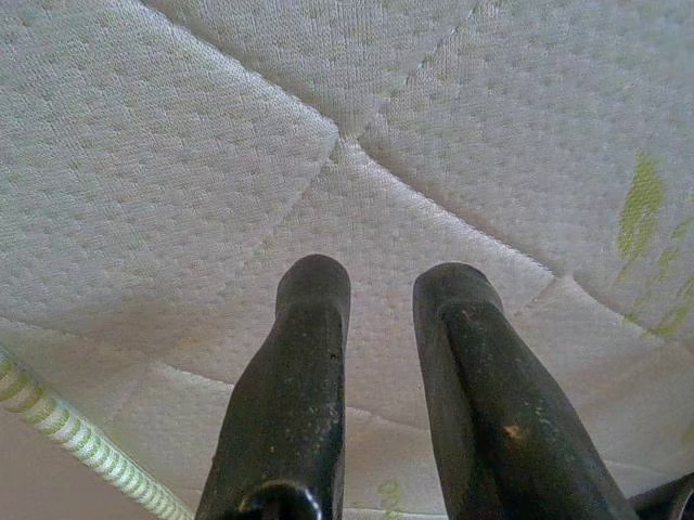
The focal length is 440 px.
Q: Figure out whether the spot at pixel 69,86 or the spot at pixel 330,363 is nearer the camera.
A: The spot at pixel 330,363.
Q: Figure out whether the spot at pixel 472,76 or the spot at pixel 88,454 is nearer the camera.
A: The spot at pixel 472,76.
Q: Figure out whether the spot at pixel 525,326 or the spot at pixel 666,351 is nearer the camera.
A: The spot at pixel 525,326.
